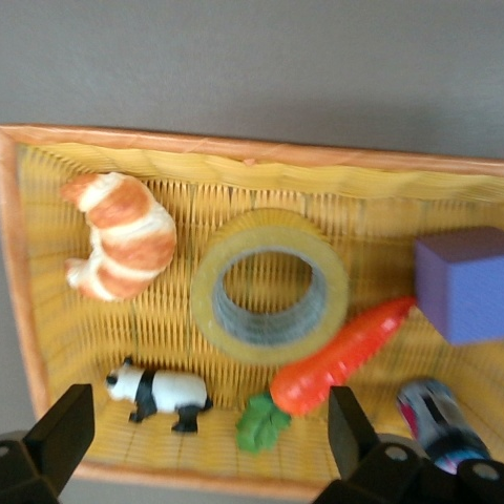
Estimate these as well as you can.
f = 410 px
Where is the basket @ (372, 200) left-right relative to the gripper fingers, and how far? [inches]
4.5 in to the right
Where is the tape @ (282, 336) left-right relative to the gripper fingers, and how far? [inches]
1.8 in to the right
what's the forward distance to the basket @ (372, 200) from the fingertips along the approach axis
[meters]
0.156 m
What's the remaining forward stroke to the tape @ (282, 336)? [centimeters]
15.1 cm
